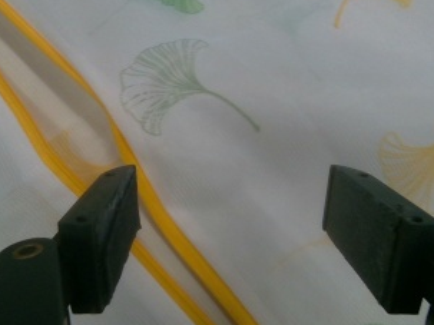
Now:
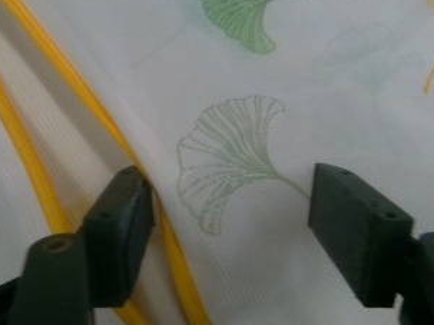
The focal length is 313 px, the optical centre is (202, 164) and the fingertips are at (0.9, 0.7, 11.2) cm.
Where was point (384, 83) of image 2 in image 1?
[298, 23]
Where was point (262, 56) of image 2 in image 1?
[193, 15]
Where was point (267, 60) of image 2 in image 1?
[197, 17]
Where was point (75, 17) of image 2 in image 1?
[43, 8]
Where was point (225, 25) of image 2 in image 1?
out of view
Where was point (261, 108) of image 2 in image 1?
[188, 46]
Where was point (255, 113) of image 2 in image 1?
[183, 50]
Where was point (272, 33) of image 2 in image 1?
out of view
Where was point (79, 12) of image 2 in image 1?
[46, 3]
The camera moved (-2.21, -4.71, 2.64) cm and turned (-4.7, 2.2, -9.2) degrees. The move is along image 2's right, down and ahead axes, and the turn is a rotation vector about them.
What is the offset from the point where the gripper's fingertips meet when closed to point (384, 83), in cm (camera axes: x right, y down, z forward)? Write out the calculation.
Match in image 1: (298, 23)
Lens distortion: small
Without the rotation = (298, 23) rotated by (4.7, -2.2, 9.2) degrees = (312, 10)
Parallax in y = 10 - 83 = -73 px
Pixels from centre = 10 - 164 = -154 px
Depth = (focal length * move down - pixels from centre * move ahead) / parallax = (313 * (-4.71) - (-154) * 2.64) / (-73) = (-1474.23 - (-406.56)) / (-73) = -1067.67 / (-73) = 14.6 cm
Right of the camera = (x - centre x) * depth / focal length = (384 - 202) * 14.6 / 313 = 8.5 cm
Down from the camera = (y - centre y) * depth / focal length = (83 - 164) * 14.6 / 313 = -3.8 cm
From the fingertips = (right, down, depth) - fingertips = (8.5, -3.8, 14.6) - (0.9, 0.7, 11.2) = (7.6, -4.5, 3.4) cm
Between the fingers? no
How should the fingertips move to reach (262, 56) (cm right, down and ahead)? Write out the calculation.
Match in image 1: (193, 15)
Lens distortion: small
Without the rotation = (193, 15) rotated by (4.7, -2.2, 9.2) degrees = (207, -18)
Parallax in y = -18 - 56 = -74 px
Pixels from centre = -18 - 164 = -182 px
Depth = (focal length * move down - pixels from centre * move ahead) / parallax = (313 * (-4.71) - (-182) * 2.64) / (-74) = (-1474.23 - (-480.48)) / (-74) = -993.75 / (-74) = 13.4 cm
Right of the camera = (x - centre x) * depth / focal length = (262 - 202) * 13.4 / 313 = 2.6 cm
Down from the camera = (y - centre y) * depth / focal length = (56 - 164) * 13.4 / 313 = -4.6 cm
From the fingertips = (right, down, depth) - fingertips = (2.6, -4.6, 13.4) - (0.9, 0.7, 11.2) = (1.7, -5.3, 2.2) cm
Between the fingers? no
